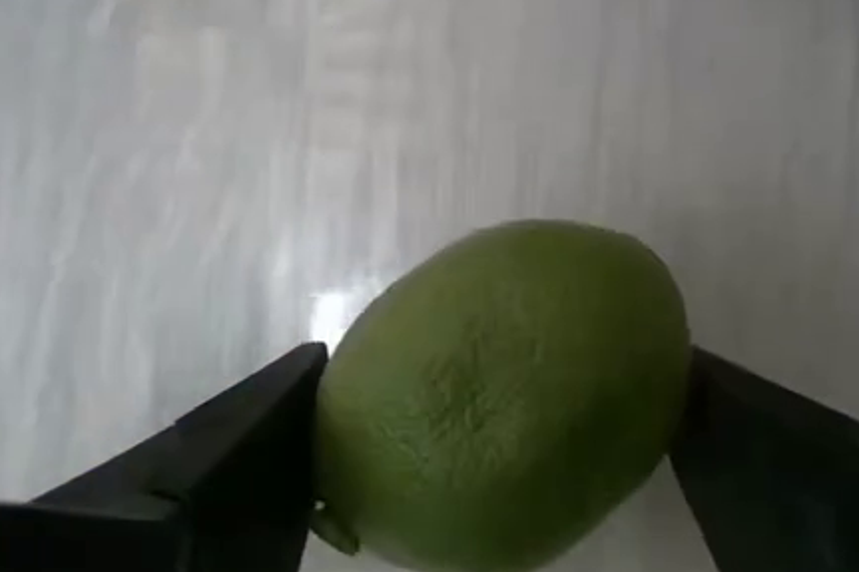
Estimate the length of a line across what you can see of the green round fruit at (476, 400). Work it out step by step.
Actual size ≈ 5.0 cm
Edge pixels: (320, 397), (682, 404)
Apparent size = √((682 - 320)² + (404 - 397)²) = 362 px
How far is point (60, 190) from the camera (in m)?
0.13
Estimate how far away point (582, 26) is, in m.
0.13
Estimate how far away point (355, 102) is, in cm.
13.1
